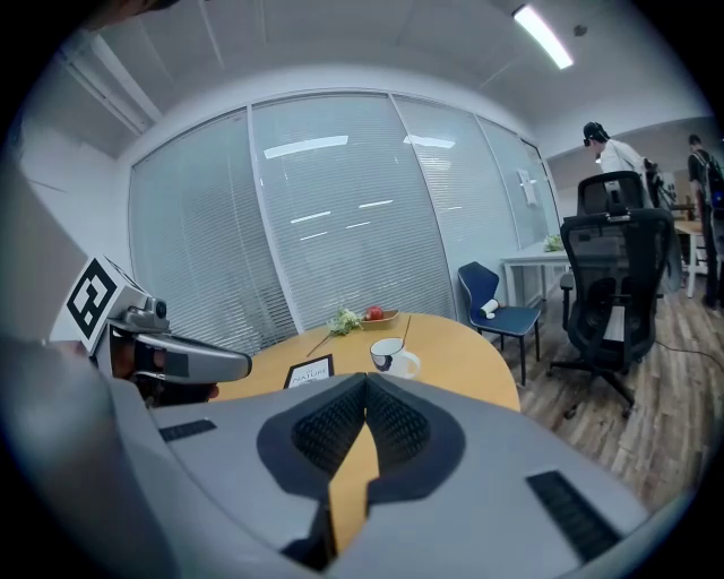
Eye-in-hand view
nearer item, the surface at (493, 182) vs the surface at (473, 321)	the surface at (473, 321)
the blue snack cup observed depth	not in the image
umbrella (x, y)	umbrella not visible
